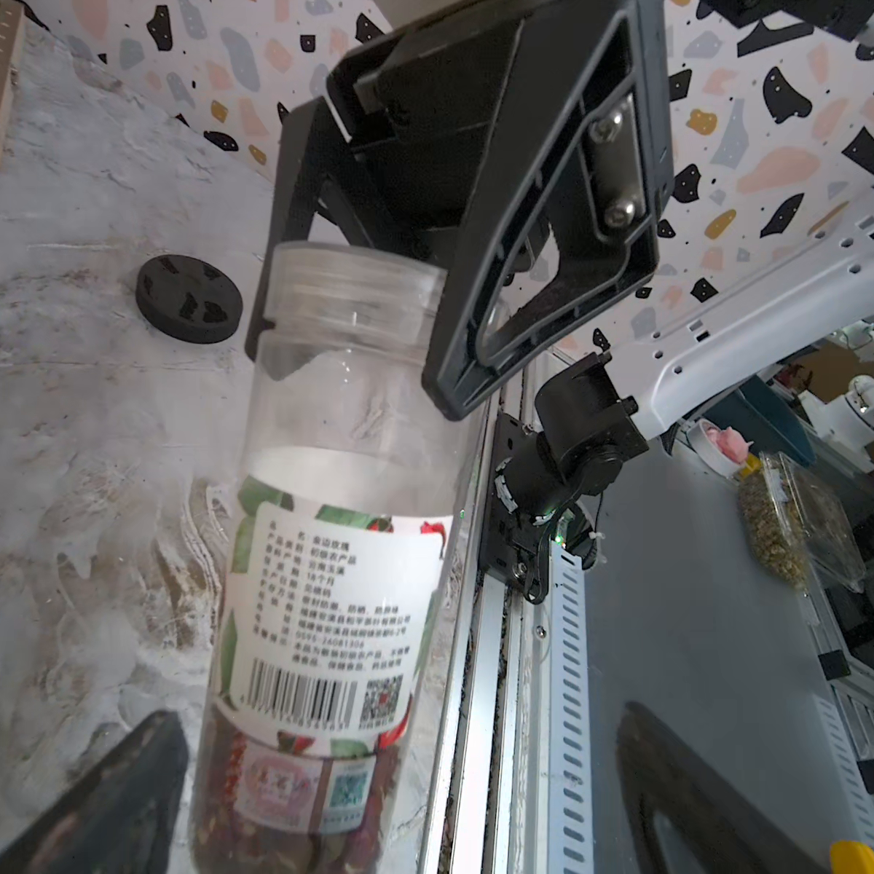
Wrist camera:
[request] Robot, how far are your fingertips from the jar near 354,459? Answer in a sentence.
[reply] The jar near 354,459 is located 0.055 m from the end effector's fingertips.
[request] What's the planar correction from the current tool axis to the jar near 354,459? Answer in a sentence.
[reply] To line the gripper up with the jar near 354,459 in its own frame, it should move 0.011 m left and 0.034 m up.
